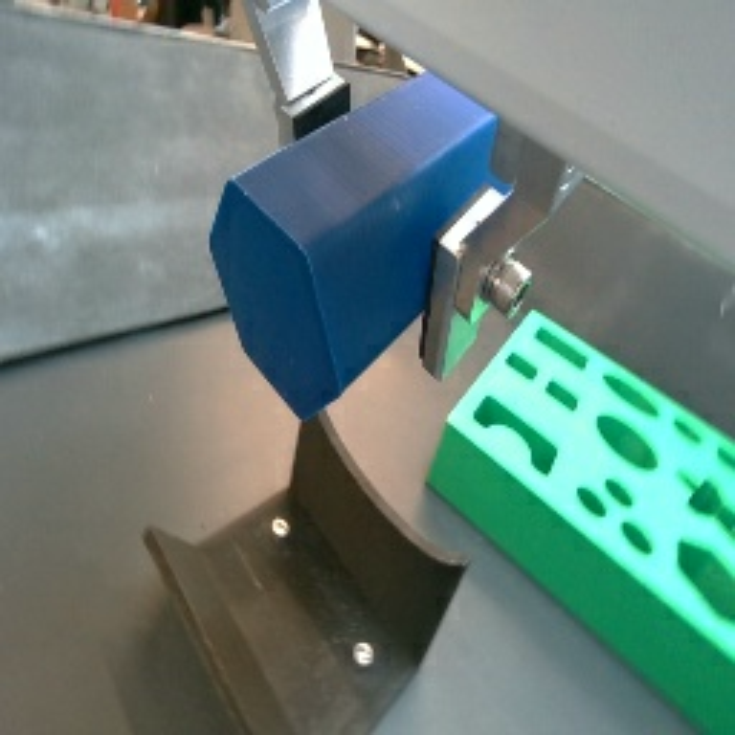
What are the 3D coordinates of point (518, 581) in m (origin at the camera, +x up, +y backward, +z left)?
(-0.113, -0.314, -0.112)

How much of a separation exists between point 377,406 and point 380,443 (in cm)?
3.7

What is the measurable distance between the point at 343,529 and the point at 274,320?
17.1 centimetres

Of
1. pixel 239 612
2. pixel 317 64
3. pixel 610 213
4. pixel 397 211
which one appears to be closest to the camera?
pixel 397 211

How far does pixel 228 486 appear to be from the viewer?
11.81 inches

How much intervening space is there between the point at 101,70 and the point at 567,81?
43.3 cm

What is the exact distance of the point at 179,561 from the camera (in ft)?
0.744

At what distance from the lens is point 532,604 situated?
1.000ft

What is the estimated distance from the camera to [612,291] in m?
0.535

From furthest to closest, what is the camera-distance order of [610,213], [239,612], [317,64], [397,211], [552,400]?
[610,213]
[552,400]
[239,612]
[317,64]
[397,211]

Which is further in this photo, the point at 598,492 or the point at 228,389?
the point at 228,389

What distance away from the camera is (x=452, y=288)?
0.412ft

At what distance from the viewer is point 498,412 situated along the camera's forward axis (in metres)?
0.362

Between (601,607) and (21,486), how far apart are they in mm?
366

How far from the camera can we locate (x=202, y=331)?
39.7 cm

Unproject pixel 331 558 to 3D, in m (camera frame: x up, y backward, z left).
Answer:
(-0.089, -0.277, 0.017)

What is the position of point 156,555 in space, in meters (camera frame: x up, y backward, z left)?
(-0.069, -0.217, 0.099)

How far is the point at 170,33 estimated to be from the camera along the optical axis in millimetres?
430

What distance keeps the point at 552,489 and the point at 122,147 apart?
0.400 metres

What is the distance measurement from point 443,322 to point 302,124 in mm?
70

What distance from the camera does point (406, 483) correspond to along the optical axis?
346 millimetres

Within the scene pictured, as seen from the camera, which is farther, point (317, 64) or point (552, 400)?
point (552, 400)
